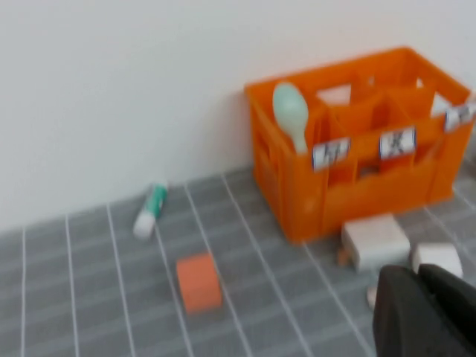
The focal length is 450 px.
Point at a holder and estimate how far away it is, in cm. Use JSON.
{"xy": [357, 159], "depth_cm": 43.7}
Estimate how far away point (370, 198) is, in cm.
48.0
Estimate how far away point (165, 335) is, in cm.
42.3
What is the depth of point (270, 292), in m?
0.447
